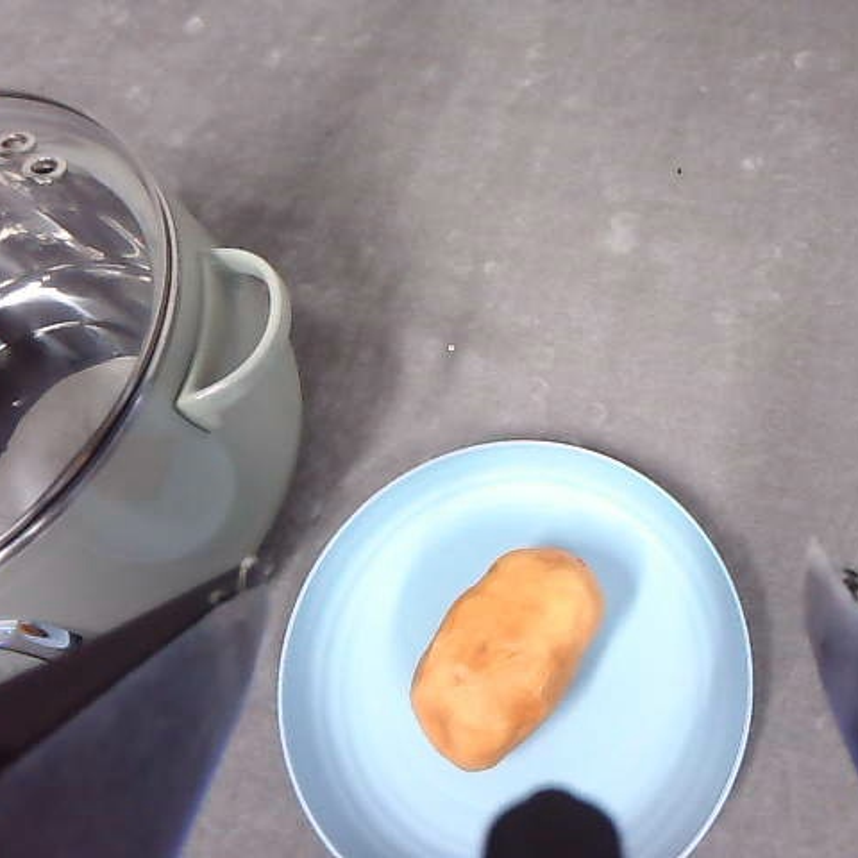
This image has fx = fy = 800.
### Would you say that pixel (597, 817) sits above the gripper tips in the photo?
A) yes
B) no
B

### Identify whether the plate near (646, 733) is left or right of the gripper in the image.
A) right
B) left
A

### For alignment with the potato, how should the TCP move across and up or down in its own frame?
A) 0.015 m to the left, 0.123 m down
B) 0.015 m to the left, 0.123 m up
A

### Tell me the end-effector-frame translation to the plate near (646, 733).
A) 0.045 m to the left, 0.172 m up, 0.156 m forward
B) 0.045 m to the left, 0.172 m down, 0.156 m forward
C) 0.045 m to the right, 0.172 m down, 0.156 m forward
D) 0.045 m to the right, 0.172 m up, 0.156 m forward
C

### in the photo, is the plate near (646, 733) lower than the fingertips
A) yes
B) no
A

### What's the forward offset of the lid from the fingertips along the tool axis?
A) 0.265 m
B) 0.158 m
A

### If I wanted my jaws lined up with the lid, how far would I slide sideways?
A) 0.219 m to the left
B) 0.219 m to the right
A

